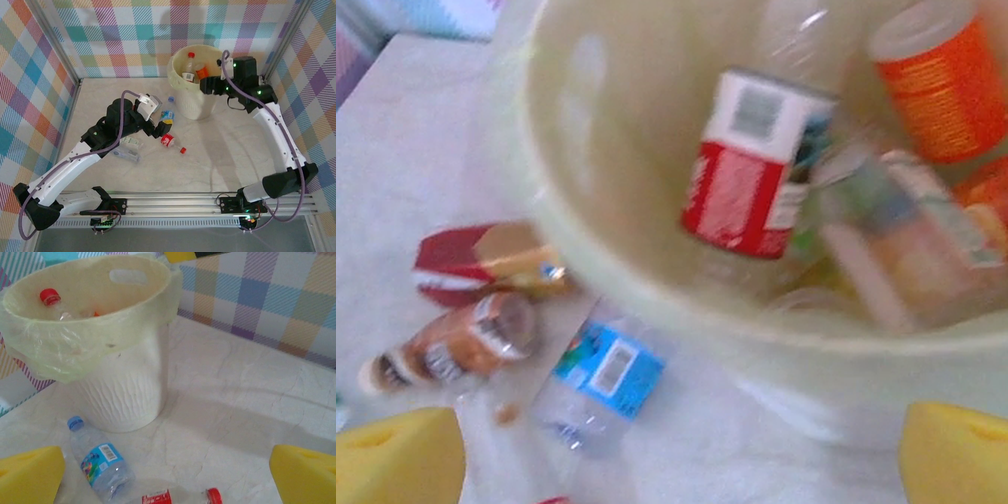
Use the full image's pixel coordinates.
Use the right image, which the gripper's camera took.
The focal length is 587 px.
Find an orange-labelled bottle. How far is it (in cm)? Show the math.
Location: (943, 79)
Edge pixels: (913, 6), (974, 157)
Apparent size = sqrt((974 - 913)^2 + (157 - 6)^2) = 163 px
True size ≈ 9.2 cm
Distance = focal length * true size / apparent size = 587 * 9.2 / 163 = 33.1 cm
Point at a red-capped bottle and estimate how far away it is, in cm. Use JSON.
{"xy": [759, 147], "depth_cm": 29.2}
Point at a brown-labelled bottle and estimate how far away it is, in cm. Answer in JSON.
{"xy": [455, 340], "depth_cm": 46.7}
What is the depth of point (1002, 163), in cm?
29.9
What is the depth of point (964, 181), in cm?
31.5
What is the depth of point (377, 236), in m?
0.630
